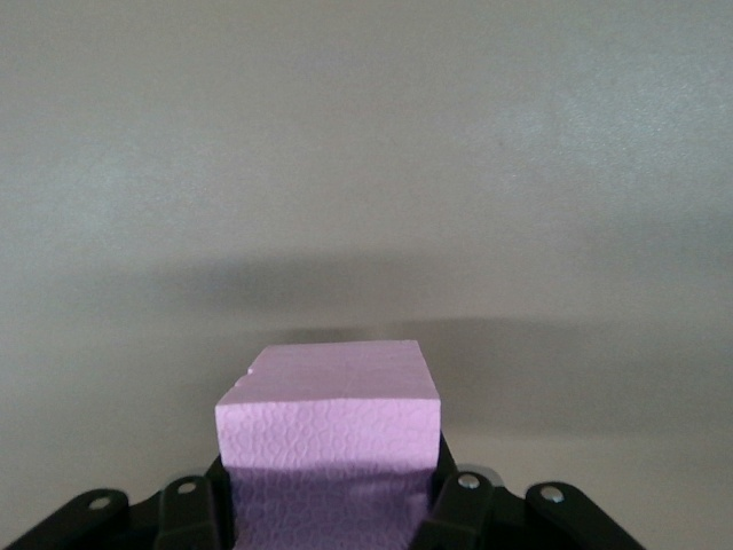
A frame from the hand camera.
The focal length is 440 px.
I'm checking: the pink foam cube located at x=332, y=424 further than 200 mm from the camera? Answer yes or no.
No.
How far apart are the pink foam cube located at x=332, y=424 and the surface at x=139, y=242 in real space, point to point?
205 mm.
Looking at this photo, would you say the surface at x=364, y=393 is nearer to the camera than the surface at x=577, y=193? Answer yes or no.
Yes.
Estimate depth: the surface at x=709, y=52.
202 mm.
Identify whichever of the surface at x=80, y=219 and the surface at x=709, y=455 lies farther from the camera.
The surface at x=80, y=219.
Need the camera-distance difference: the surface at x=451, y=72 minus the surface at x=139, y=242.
-41 mm.
